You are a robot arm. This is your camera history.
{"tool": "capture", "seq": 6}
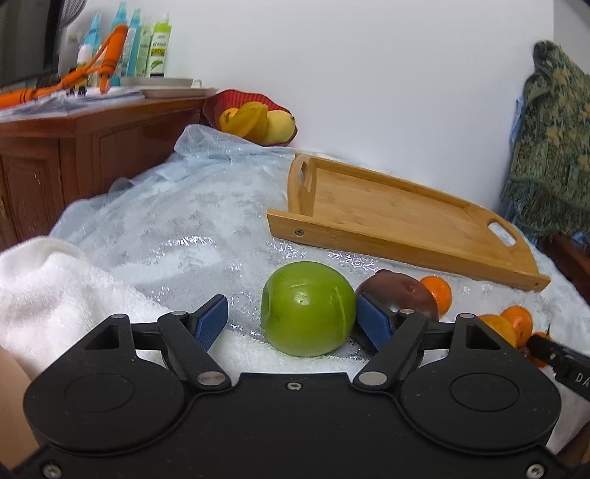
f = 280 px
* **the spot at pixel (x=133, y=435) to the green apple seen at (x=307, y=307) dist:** 10.8 centimetres
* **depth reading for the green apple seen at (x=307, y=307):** 13.6 centimetres
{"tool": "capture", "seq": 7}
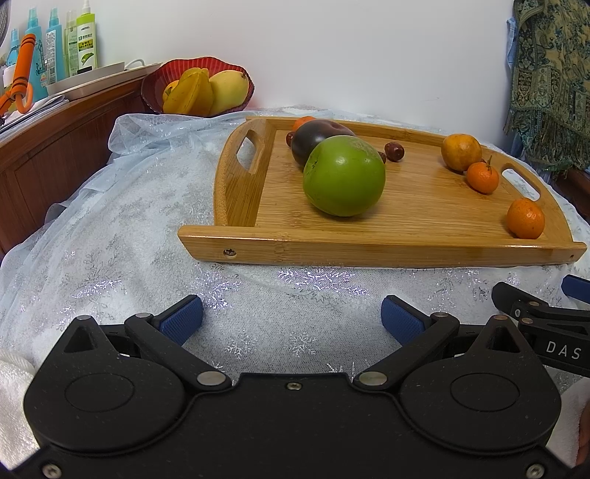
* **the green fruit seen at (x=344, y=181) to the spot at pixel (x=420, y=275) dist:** 8.1 centimetres
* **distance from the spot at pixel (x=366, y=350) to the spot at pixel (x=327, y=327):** 2.5 centimetres
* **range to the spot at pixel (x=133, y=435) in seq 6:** 3.5 centimetres
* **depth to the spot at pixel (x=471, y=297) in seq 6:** 23.0 centimetres
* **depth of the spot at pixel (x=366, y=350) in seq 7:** 13.4 centimetres
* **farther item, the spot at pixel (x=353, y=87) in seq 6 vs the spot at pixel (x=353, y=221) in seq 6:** the spot at pixel (x=353, y=87) in seq 6
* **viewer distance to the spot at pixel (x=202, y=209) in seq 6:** 29.0 centimetres
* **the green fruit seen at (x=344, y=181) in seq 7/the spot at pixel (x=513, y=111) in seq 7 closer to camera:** the green fruit seen at (x=344, y=181) in seq 7
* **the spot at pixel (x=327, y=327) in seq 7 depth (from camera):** 14.5 centimetres
